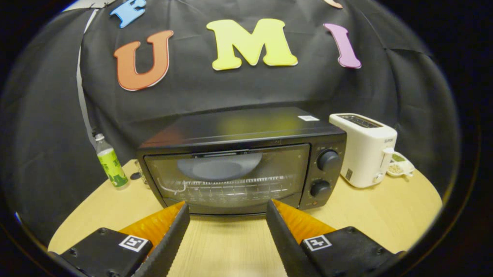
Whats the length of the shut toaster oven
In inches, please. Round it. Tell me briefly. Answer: The actual length of the shut toaster oven is close to 4 inches.
